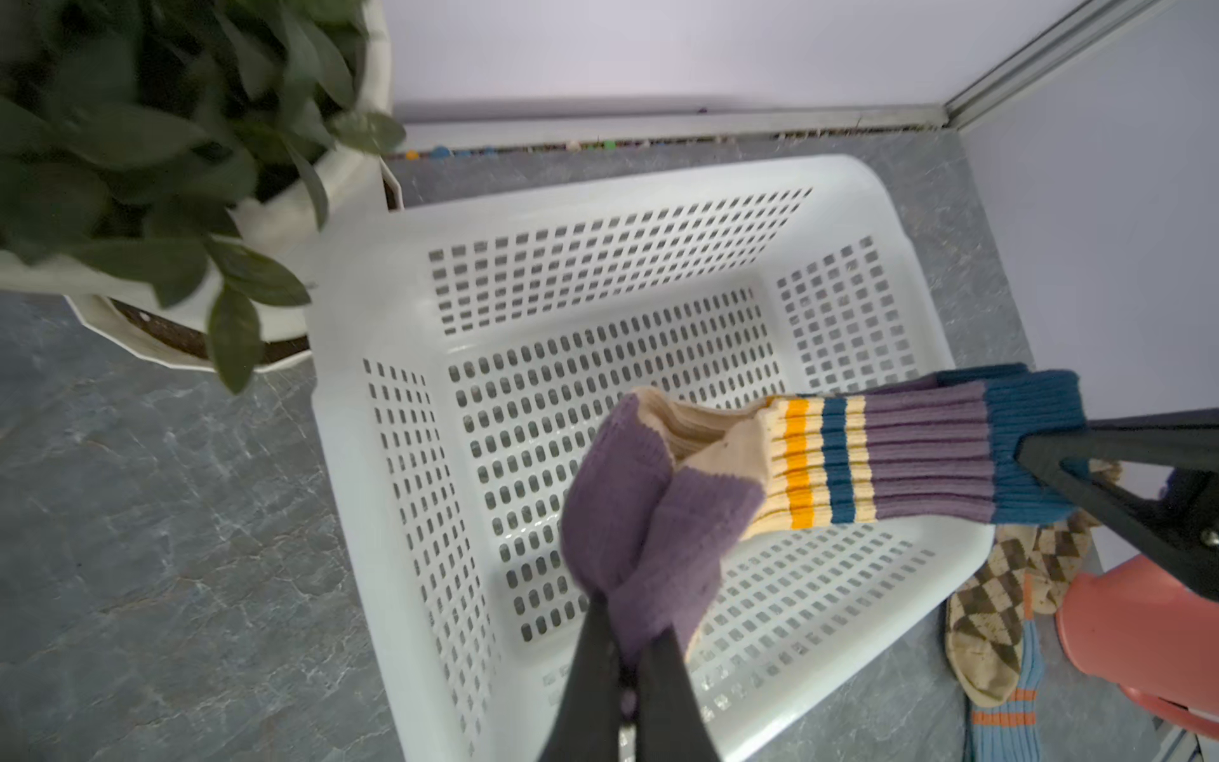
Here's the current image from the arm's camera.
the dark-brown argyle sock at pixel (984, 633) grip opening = 7.2 cm.
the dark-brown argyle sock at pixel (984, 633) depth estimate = 38.5 cm.
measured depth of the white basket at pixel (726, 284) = 35.5 cm.
